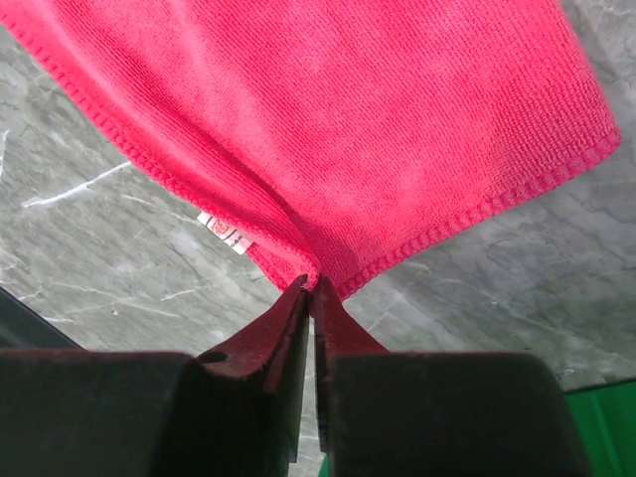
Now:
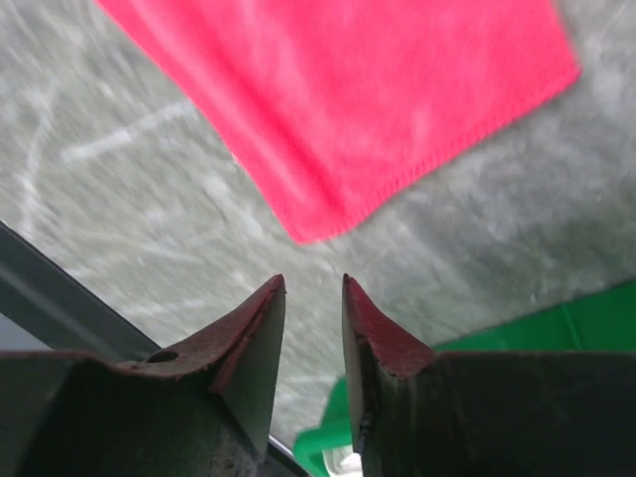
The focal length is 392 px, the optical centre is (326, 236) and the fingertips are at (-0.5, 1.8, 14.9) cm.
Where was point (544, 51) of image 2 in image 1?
[571, 113]
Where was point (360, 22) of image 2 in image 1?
[333, 65]
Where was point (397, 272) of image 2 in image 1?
[394, 342]
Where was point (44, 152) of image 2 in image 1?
[2, 200]
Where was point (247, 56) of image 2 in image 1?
[201, 105]
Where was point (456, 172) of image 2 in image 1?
[461, 241]
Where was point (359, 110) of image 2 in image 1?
[336, 172]
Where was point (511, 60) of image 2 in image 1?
[527, 119]
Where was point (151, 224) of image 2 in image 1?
[122, 277]
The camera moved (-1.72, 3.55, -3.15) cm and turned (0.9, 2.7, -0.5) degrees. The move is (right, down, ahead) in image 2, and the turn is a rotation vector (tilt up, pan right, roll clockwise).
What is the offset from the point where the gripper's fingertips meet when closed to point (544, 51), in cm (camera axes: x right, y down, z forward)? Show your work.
Same point in image 1: (571, 113)
Lens distortion: small
Corrected for the turn = (571, 113) rotated by (-0.9, -2.7, 0.5) degrees = (546, 125)
Shift in y = 125 − 51 = 74 px
Pixels from centre = 125 − 236 = -111 px
Depth = (focal length × move down − pixels from centre × move ahead) / shift = (392 × 3.55 − (-111) × (-3.15)) / 74 = (1391.6 − 349.65) / 74 = 1041.95 / 74 = 14.1 cm
Right of the camera ≈ 8.0 cm
Down from the camera ≈ -6.8 cm
From the fingertips = (right, down, depth) − fingertips = (8.0, -6.8, 14.1) − (-0.5, 1.8, 14.9) = (8.5, -8.6, -0.8) cm
Would closing now pinch that exact spot? no
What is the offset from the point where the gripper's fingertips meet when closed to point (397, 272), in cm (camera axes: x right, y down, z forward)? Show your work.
Same point in image 1: (394, 342)
Lens distortion: small
Corrected for the turn = (394, 342) rotated by (-0.9, -2.7, 0.5) degrees = (374, 348)
Shift in y = 348 − 272 = 76 px
Pixels from centre = 348 − 236 = 112 px
Depth = (focal length × move down − pixels from centre × move ahead) / shift = (392 × 3.55 − 112 × (-3.15)) / 76 = (1391.6 − (-352.8)) / 76 = 1744.4 / 76 = 23.0 cm
Right of the camera = (x − centre x) × depth / focal length = (397 − 326) × 23.0 / 392 = 4.2 cm
Down from the camera = (y − centre y) × depth / focal length = (272 − 236) × 23.0 / 392 = 2.1 cm
From the fingertips = (right, down, depth) − fingertips = (4.2, 2.1, 23.0) − (-0.5, 1.8, 14.9) = (4.7, 0.3, 8.1) cm
Would closing now pinch that exact spot? no
